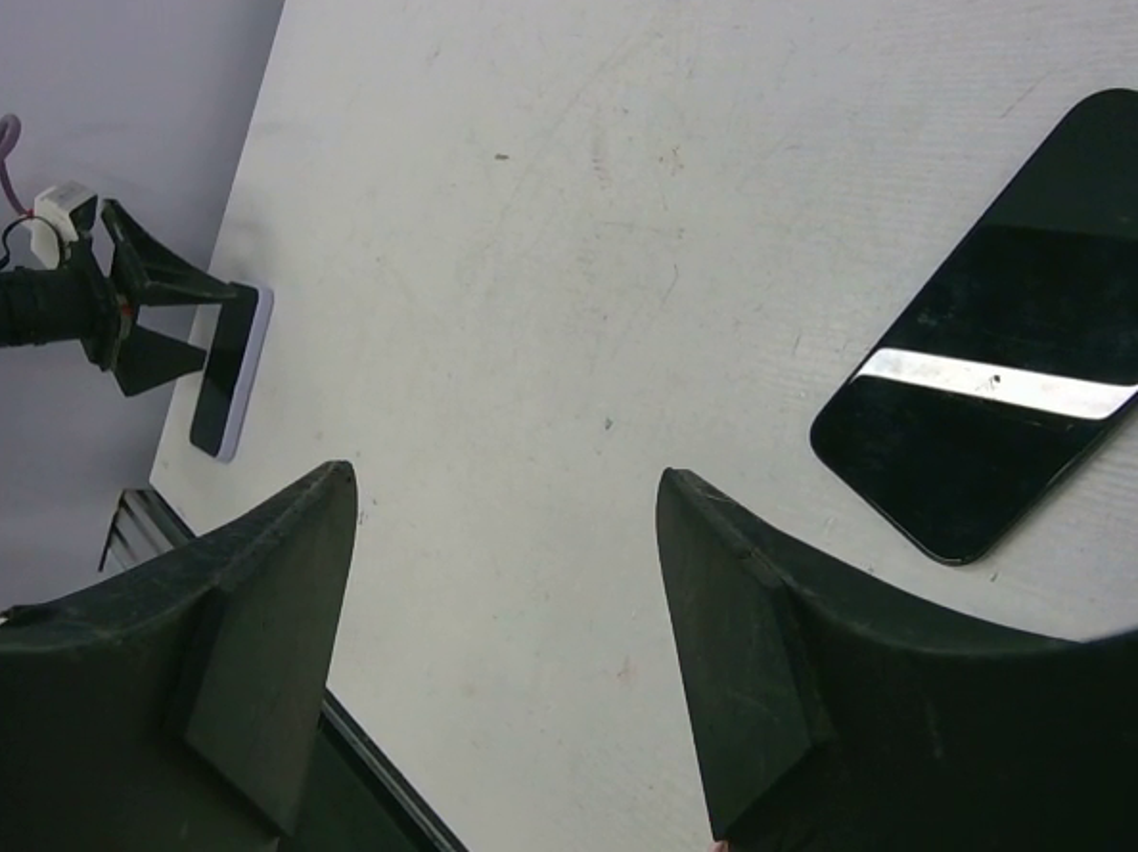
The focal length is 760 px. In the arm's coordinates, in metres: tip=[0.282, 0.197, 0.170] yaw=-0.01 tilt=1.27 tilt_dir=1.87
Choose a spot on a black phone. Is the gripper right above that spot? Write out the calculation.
Black phone: at (1004, 374)
Going straight down, the gripper lands at: (847, 537)
Offset right in the picture: about 0.057 m
Offset up in the picture: about 0.048 m
Picture right, in the arm's axes = (cos(yaw), sin(yaw)) = (cos(-0.01), sin(-0.01)) = (1.000, -0.010)
Picture up, in the arm's axes = (-sin(yaw), cos(yaw)) = (0.010, 1.000)
Move = offset right * picture right + offset up * picture up = 0.057 * (1.000, -0.010) + 0.048 * (0.010, 1.000) = (0.057, 0.047) m
Goal = tip + move = (0.282, 0.197) + (0.057, 0.047) = (0.339, 0.244) m
Distance to move = sqrt(0.057^2 + 0.047^2) = 0.074 m
Lined up (within 0.02 m)? 0.074 >= 0.02, so no
